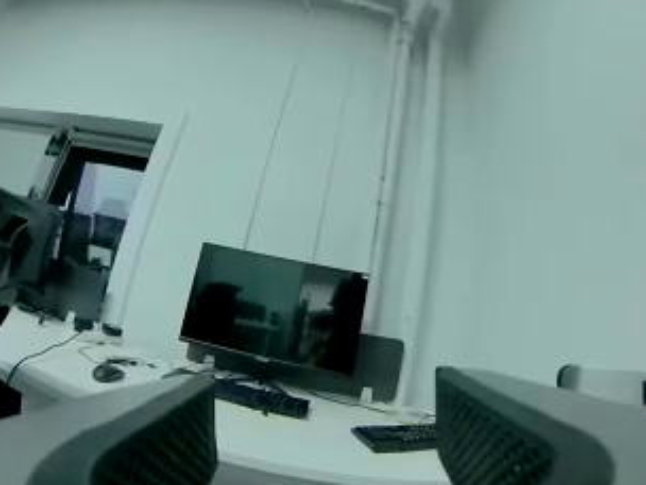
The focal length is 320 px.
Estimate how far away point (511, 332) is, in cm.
101.2
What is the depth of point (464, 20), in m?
1.896
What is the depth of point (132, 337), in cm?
119.9
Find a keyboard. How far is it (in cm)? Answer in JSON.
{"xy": [398, 437], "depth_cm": 72.8}
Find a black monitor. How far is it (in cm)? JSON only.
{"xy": [251, 303], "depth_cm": 107.5}
